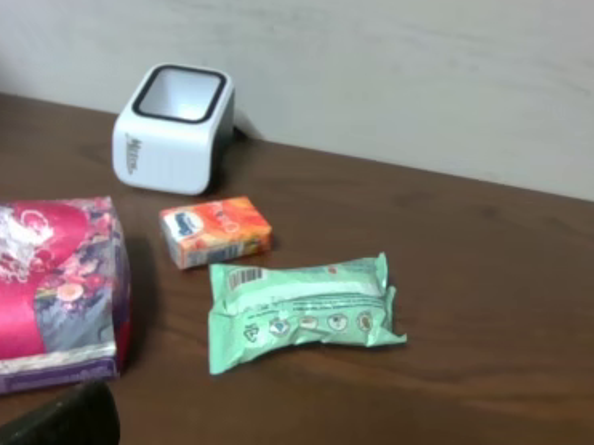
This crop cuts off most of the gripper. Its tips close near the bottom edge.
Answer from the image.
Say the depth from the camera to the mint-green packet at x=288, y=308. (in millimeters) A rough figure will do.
321 millimeters.
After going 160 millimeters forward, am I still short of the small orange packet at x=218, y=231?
Yes.
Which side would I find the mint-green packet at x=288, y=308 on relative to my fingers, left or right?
Left.
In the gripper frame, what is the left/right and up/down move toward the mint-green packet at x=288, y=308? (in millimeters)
Left 52 millimeters; down 102 millimeters.
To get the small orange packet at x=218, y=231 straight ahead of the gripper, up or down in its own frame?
Down.
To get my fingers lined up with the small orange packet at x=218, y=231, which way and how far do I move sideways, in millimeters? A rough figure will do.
Left 117 millimeters.
